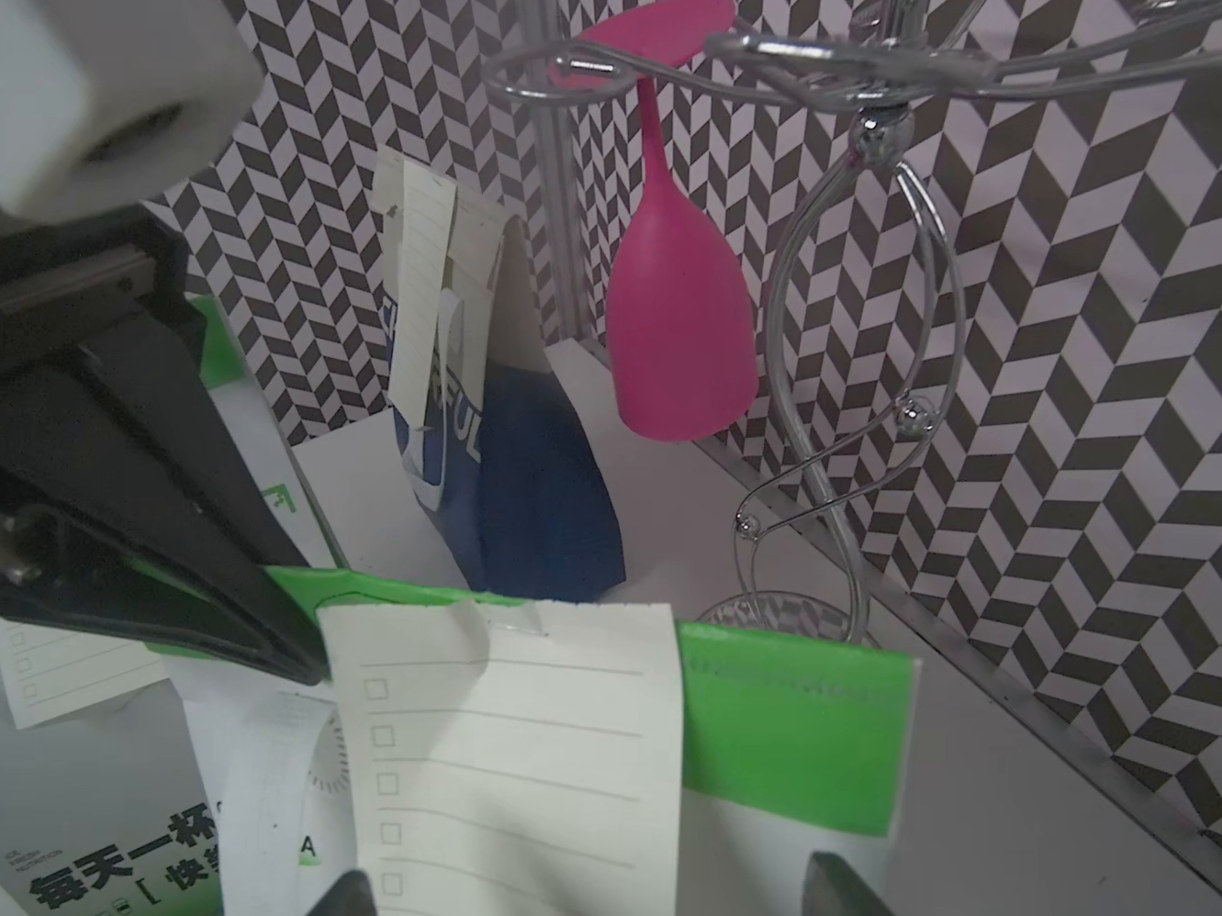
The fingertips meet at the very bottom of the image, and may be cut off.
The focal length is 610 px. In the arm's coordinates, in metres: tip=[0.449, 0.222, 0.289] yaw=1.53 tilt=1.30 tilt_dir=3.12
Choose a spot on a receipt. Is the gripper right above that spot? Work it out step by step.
Receipt: at (510, 807)
Going straight down, the gripper lands: below the image
Error right in the image ≈ -0.011 m
Error up in the image ≈ 0.019 m
Image right, in the arm's axes = (cos(yaw), sin(yaw)) = (cos(1.53), sin(1.53)) = (0.041, 0.999)
Image up, in the arm's axes = (-sin(yaw), cos(yaw)) = (-0.999, 0.041)
Move = error right * image right + error up * image up = -0.011 * (0.041, 0.999) + 0.019 * (-0.999, 0.041) = (-0.019, -0.010) m
Goal = tip + move = (0.449, 0.222) + (-0.019, -0.010) = (0.430, 0.212) m
Distance to move = sqrt((-0.019)^2 + (-0.010)^2) = 0.021 m
Lined up (within 0.02 m)? 0.021 >= 0.02, so no
